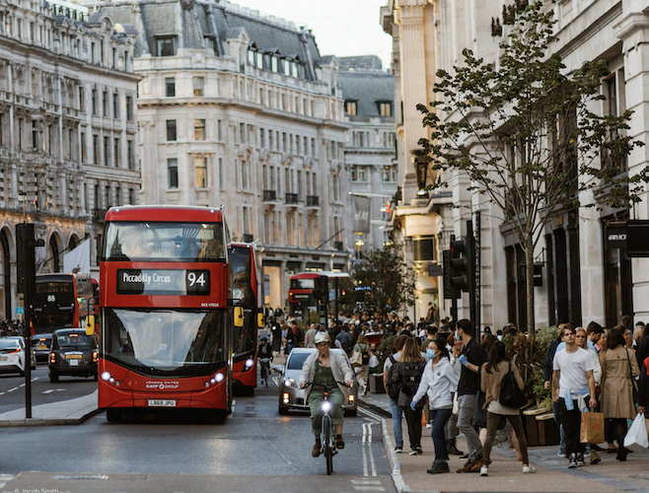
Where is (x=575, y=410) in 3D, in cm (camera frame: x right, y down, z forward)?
(295, 193, 1716)

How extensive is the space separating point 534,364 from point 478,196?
16509 mm

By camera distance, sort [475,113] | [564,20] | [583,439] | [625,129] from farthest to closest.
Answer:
[475,113], [564,20], [625,129], [583,439]

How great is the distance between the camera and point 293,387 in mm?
29500

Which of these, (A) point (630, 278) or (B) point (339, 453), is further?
(A) point (630, 278)

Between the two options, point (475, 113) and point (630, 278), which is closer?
point (630, 278)

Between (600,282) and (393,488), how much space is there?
12268mm

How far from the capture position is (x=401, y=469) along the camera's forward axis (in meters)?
17.5

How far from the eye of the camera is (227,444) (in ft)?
71.6

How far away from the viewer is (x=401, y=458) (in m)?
18.9

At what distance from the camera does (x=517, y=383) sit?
53.7 ft

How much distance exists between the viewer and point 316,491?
1547 cm

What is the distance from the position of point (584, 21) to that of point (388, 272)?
106 ft

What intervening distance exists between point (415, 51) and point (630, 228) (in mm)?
47883

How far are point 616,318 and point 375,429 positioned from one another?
5089 millimetres

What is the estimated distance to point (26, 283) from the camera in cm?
2564

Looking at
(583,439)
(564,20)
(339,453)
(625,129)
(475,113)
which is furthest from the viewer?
(475,113)

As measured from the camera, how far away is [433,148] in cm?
2508

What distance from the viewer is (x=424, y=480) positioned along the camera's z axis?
52.8 ft

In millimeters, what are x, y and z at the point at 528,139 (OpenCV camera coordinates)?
(3323, -1746, 23781)

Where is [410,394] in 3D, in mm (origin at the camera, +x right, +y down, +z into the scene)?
(1154, 1984, 19484)

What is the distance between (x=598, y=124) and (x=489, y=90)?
189 cm

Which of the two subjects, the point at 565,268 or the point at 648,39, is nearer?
the point at 648,39
